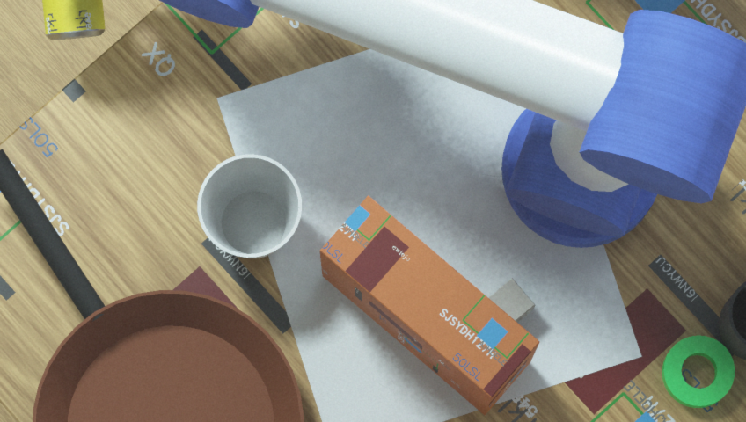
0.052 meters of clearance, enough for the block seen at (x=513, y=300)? yes
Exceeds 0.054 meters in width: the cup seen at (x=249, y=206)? yes
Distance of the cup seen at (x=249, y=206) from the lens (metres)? 2.89
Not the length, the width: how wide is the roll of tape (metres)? 0.06
